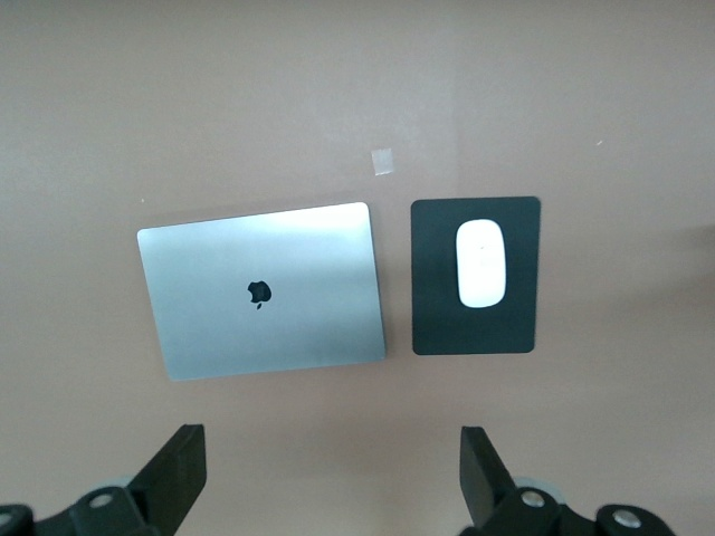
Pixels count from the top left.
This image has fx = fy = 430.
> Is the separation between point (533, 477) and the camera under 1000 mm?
yes
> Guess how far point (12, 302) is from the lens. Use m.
approximately 0.592 m
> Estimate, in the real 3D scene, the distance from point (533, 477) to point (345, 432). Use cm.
approximately 27.7 cm
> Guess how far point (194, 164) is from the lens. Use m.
approximately 0.547 m
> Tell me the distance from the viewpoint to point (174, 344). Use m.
approximately 0.587 m
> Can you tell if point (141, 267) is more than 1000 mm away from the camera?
no
